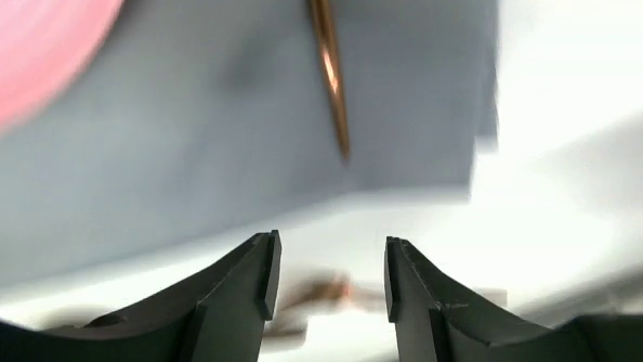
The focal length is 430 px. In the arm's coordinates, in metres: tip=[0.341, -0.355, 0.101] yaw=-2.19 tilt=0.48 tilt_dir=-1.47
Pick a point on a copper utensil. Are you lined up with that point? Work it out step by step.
Copper utensil: pixel (325, 53)
Spot straight below the gripper: (281, 158)
Offset right in the picture ≈ 0.022 m
Offset up in the picture ≈ 0.048 m
Picture right, in the arm's axes = (cos(yaw), sin(yaw)) = (cos(-2.19), sin(-2.19)) = (-0.580, -0.814)
Picture up, in the arm's axes = (-sin(yaw), cos(yaw)) = (0.814, -0.580)
Move = offset right × picture right + offset up × picture up = 0.022 × (-0.580, -0.814) + 0.048 × (0.814, -0.580) = (0.026, -0.046) m
Goal = tip + move = (0.341, -0.355) + (0.026, -0.046) = (0.367, -0.401) m
Distance to move = √(0.026² + (-0.046)²) = 0.053 m
Lined up (within 0.02 m)? 0.053 ≥ 0.02, so no
